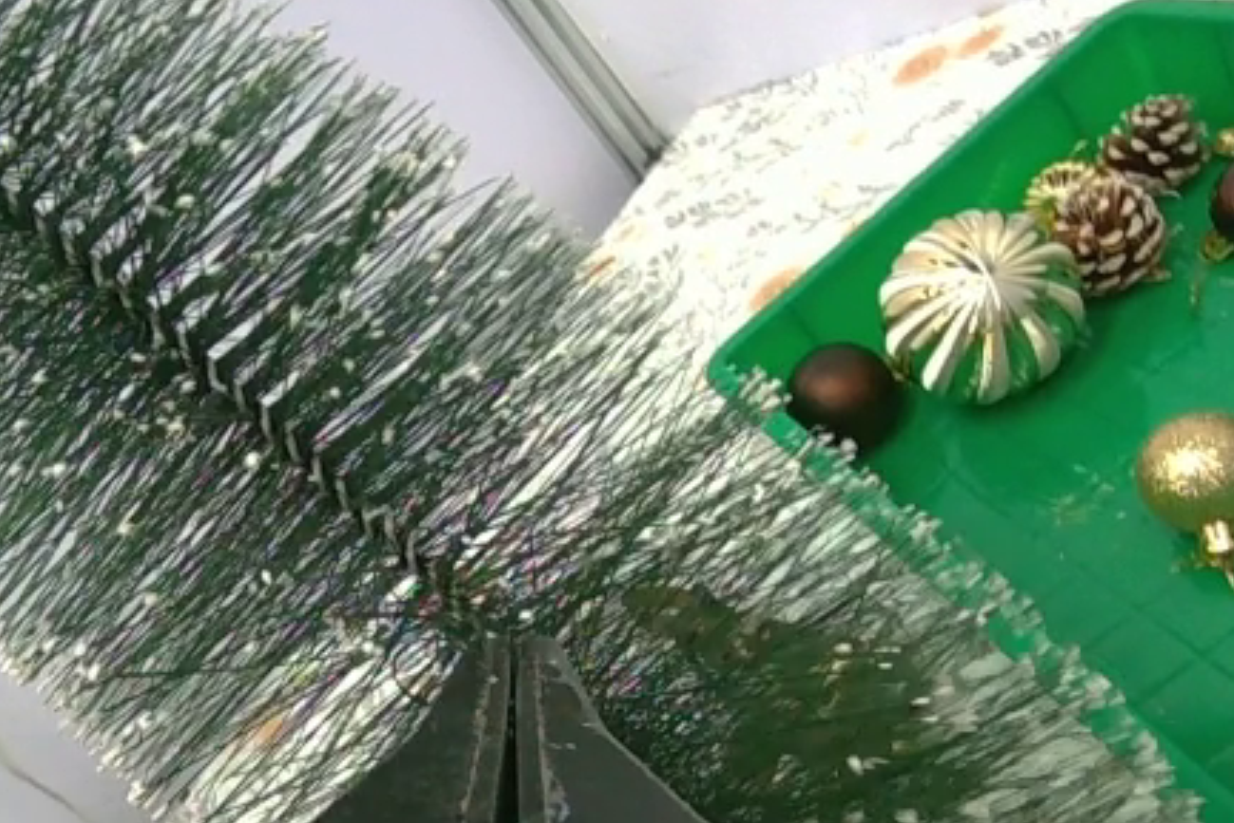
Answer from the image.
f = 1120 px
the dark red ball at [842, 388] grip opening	5 cm
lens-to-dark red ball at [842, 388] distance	47 cm
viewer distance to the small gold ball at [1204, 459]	34 cm
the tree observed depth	16 cm
